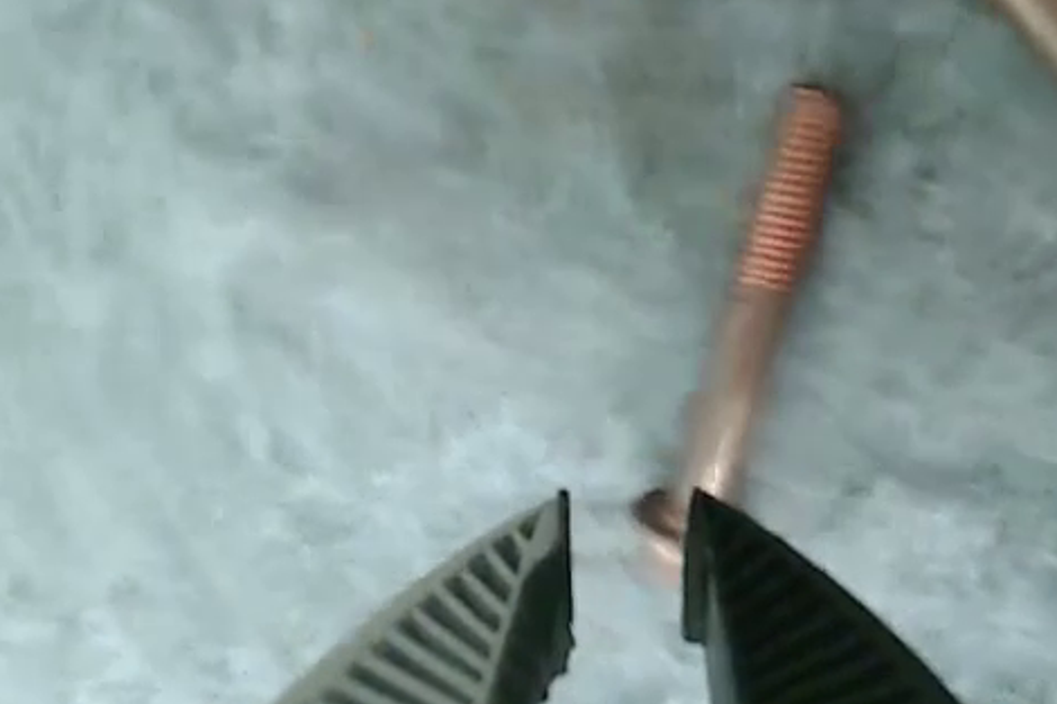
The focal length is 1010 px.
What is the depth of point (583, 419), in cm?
17.2
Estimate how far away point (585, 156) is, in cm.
16.1
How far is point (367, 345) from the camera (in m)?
0.178
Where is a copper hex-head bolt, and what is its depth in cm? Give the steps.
Pixel: (781, 235)
Opposite edges: (661, 566), (837, 101)
Size in pixels = √((837 − 661)² + (566 − 101)²) = 497 px
True size ≈ 8.1 cm
Depth = focal length × true size ÷ size in pixels = 1010 × 8.1 ÷ 497 = 16.5 cm
